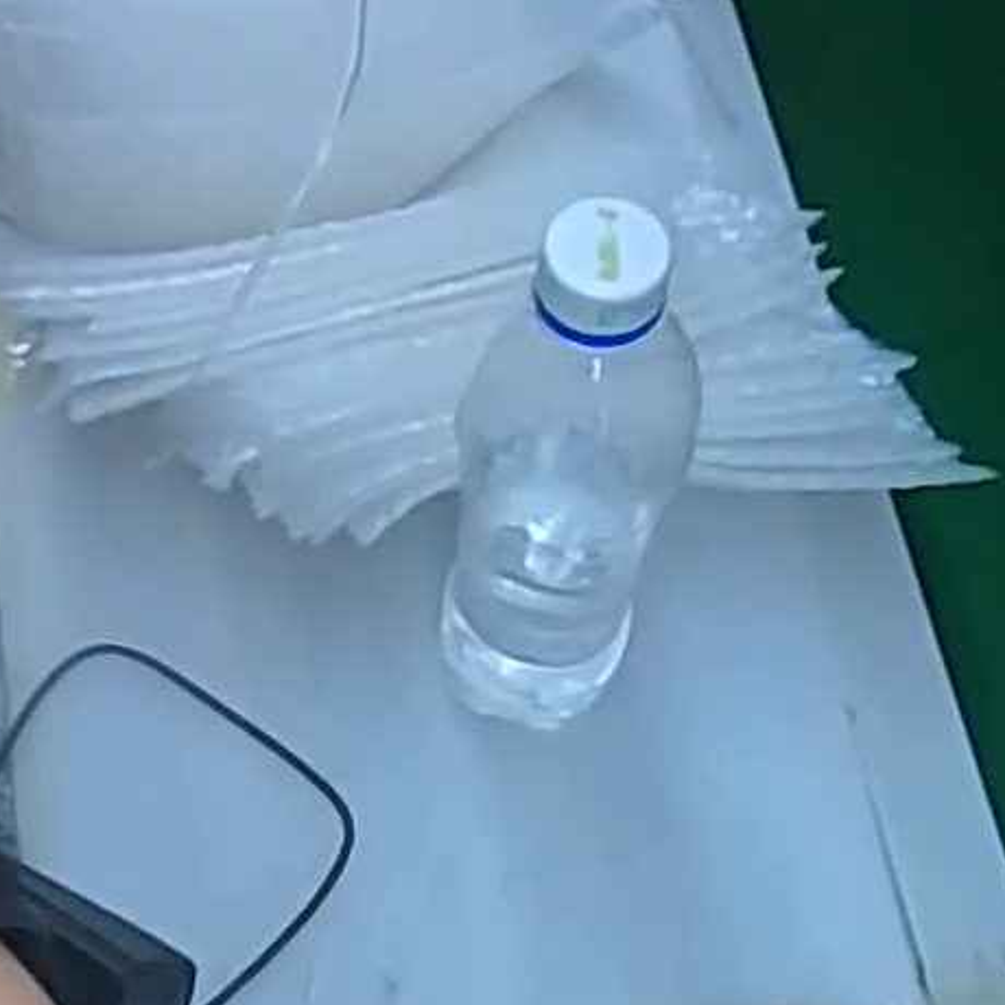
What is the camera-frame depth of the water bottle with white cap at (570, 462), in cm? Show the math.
Edges: (650, 212), (480, 713)
True span parallel to the image plane ≈ 15.4 cm
Apparent span = √((650 − 480)² + (713 − 212)²) = 529 px
Focal length ≈ 1560 px
Depth = focal length × true span / apparent span = 1560 × 15.4 / 529 = 45.4 cm
